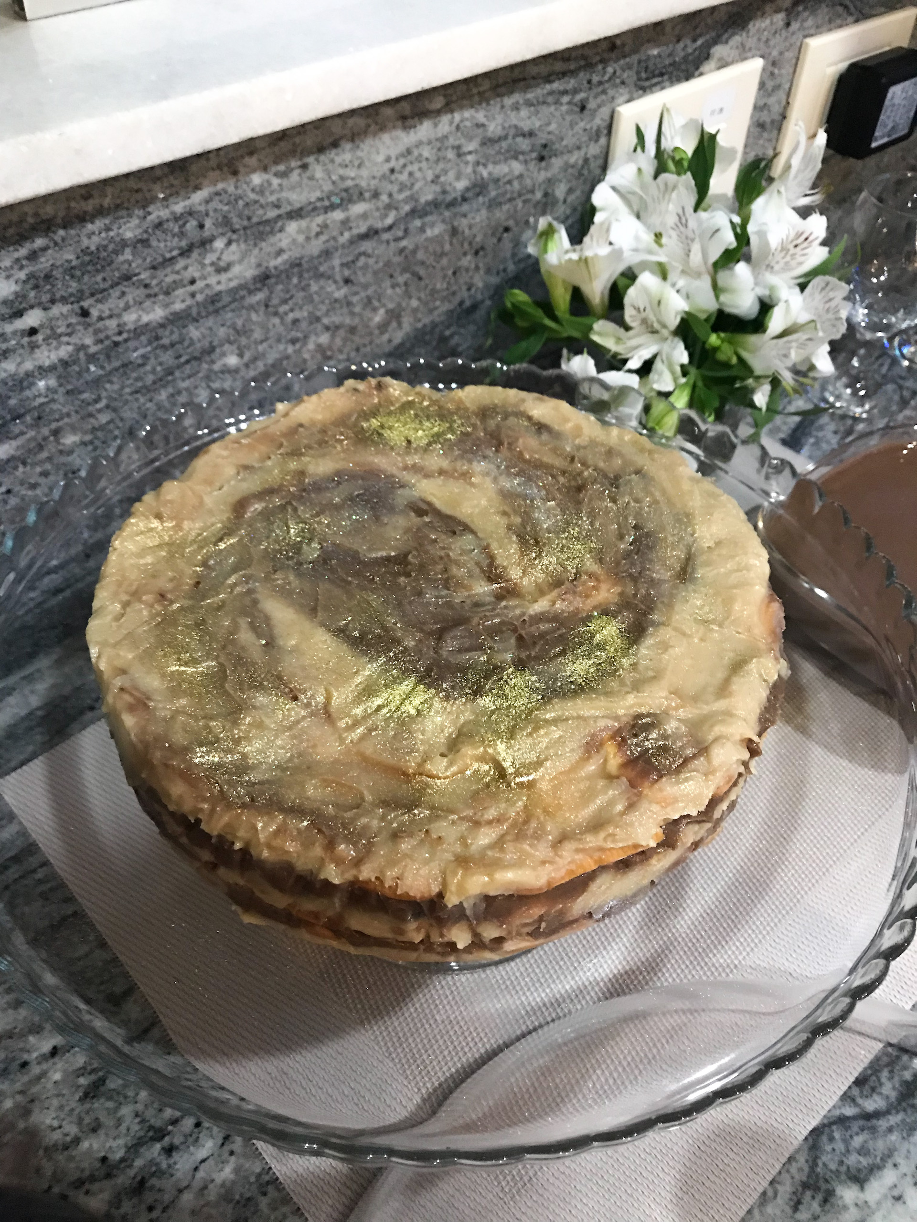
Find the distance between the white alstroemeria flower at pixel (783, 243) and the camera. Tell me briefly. 634 mm or so.
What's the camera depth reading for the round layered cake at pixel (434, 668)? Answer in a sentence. It's about 480 mm away.
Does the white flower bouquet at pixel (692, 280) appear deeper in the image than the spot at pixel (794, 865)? Yes
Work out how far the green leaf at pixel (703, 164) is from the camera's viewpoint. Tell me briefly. Close to 641 mm.
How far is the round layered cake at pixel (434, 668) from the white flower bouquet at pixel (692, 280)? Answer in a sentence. I'd say 262 mm.
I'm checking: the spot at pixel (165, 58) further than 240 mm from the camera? Yes
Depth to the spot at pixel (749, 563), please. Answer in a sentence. The depth is 514 mm.
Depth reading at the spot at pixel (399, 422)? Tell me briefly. Maybe 566 mm.
